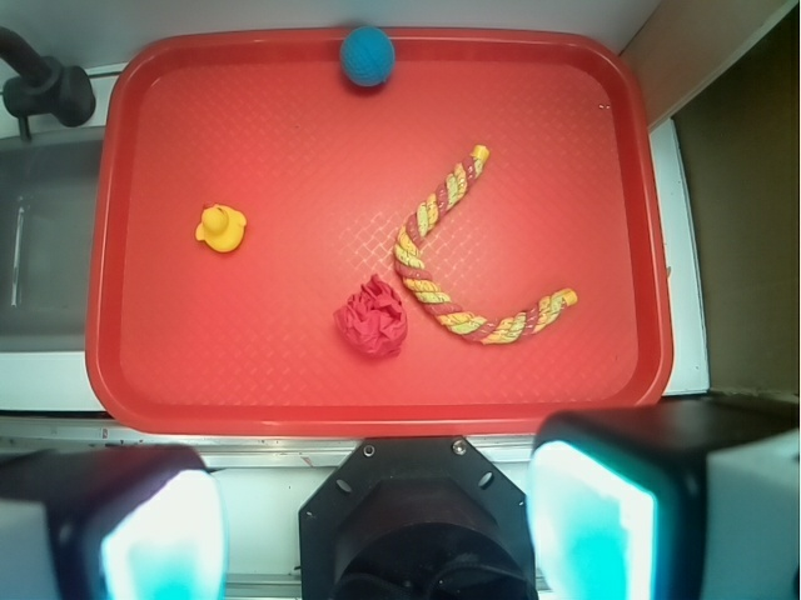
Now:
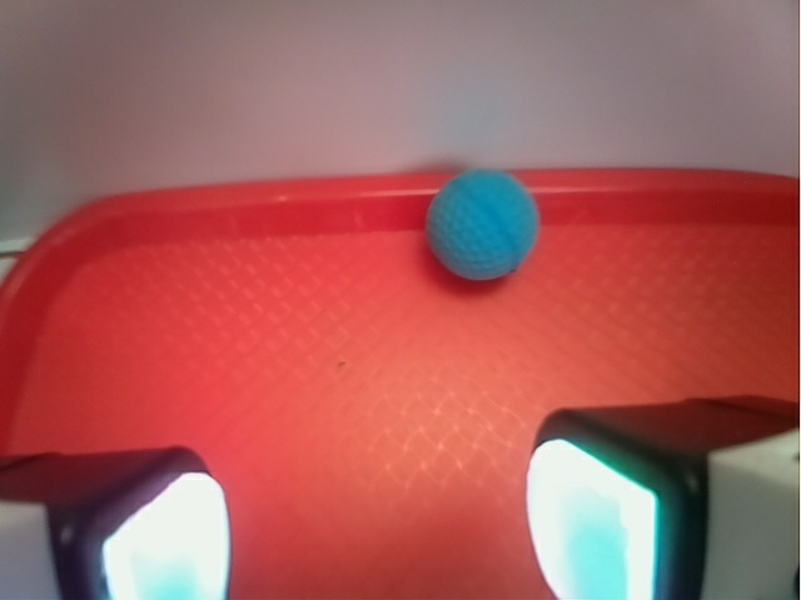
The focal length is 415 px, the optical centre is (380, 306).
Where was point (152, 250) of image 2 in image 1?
[192, 70]
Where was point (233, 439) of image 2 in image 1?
[245, 163]
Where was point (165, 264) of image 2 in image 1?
[201, 78]
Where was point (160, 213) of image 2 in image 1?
[197, 48]
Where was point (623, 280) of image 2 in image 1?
[451, 91]
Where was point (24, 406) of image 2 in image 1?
[132, 154]
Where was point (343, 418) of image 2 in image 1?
[298, 154]
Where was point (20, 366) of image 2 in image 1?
[127, 134]
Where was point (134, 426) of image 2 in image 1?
[195, 159]
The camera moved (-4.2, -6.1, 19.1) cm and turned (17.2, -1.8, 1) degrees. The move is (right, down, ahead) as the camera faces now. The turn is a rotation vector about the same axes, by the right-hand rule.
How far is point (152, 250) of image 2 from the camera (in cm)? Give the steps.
In image 1: (192, 70)
Lens distortion: too large to triangulate
Estimated depth: about 19.0 cm
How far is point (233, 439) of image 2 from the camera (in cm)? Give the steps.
In image 1: (245, 163)
Lens distortion: small
Corrected for the turn = (245, 163) rotated by (-17.2, 1.8, -1) degrees = (265, 296)
Shift in y = 296 - 439 = -143 px
Pixels from centre = 296 - 306 = -10 px
Depth = (focal length * move down - pixels from centre * move ahead) / shift = (415 * (-6.1) - (-10) * 19.1) / (-143) = (-2531.5 - (-191)) / (-143) = -2340.5 / (-143) = 16.4 cm
